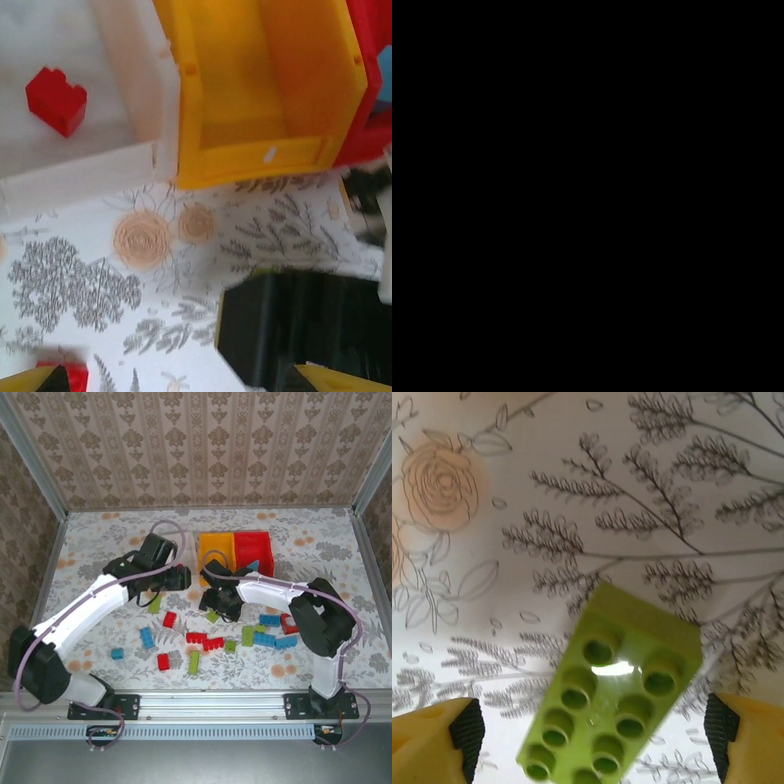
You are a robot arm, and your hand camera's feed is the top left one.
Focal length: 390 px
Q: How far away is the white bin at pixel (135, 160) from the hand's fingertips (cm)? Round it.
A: 17 centimeters.
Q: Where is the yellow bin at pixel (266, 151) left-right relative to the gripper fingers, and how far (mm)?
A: Right by 62 millimeters.
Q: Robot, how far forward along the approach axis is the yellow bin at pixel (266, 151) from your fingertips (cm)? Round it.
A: 19 centimeters.
